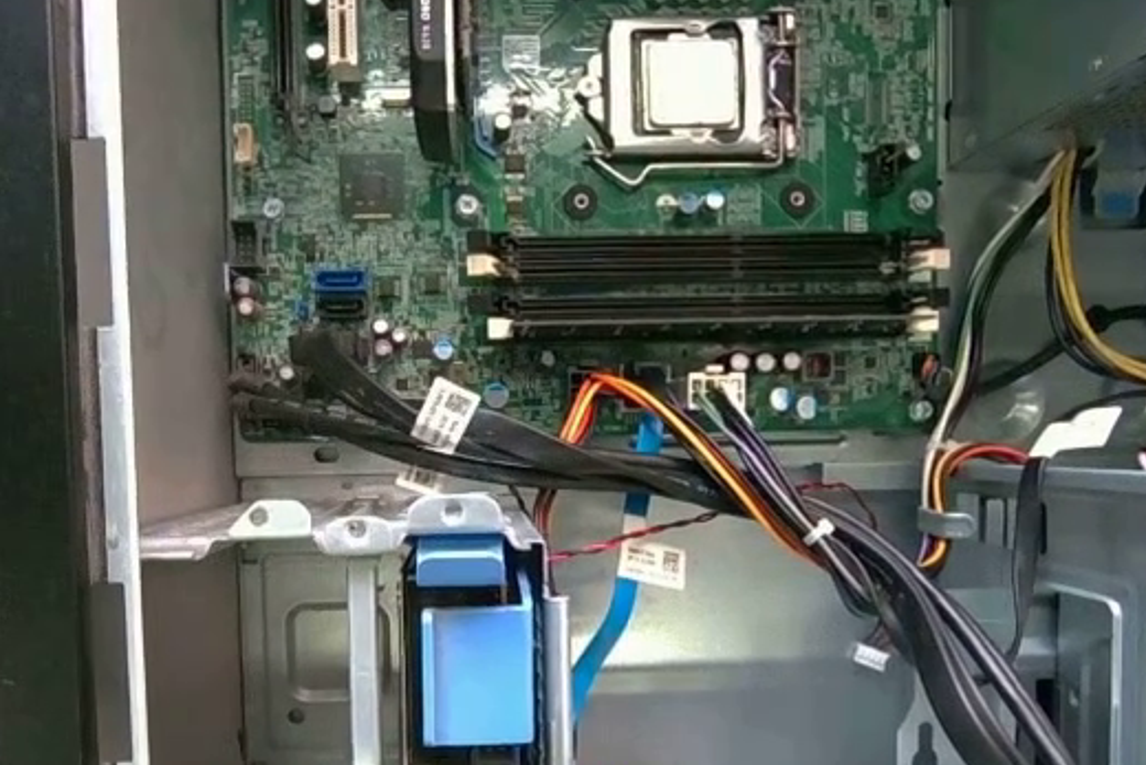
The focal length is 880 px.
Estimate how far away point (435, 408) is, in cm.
23.0
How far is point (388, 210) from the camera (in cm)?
29.6
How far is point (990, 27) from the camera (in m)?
0.284
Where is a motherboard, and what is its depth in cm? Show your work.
Location: (523, 170)
Opposite edges: (228, 190), (937, 190)
Span in the image = 937 - 228 = 709 px
True span: about 24.5 cm
Depth = focal length * true span / span in the image = 880 * 24.5 / 709 = 30.4 cm
